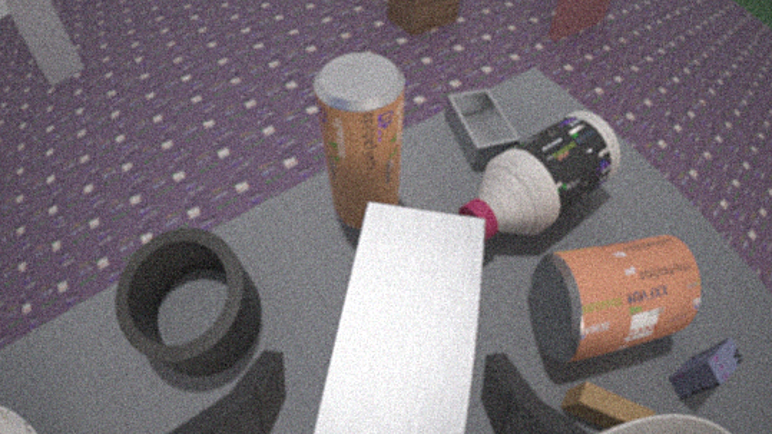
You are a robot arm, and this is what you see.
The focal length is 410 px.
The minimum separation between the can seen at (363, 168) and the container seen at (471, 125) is 0.073 metres.
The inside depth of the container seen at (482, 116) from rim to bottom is 0.026 metres.
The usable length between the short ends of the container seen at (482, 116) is 0.062 metres.
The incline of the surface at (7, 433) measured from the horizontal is 41 deg.
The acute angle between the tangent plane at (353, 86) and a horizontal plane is 0 deg.
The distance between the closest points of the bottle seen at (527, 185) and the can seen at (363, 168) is 0.048 metres.
